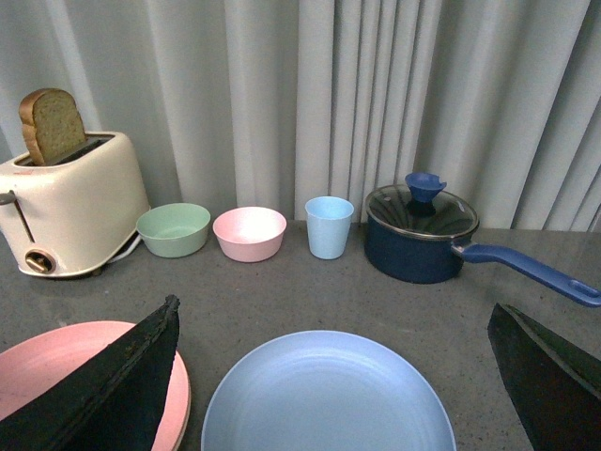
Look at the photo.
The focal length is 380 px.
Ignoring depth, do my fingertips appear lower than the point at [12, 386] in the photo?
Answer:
No.
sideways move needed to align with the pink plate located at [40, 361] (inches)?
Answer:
I'd say 11.2 in left.
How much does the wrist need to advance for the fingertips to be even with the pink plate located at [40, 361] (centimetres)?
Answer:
Around 19.4 cm to go.
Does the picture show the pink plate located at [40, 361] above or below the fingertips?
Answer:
In the picture, the pink plate located at [40, 361] is below the fingertips.
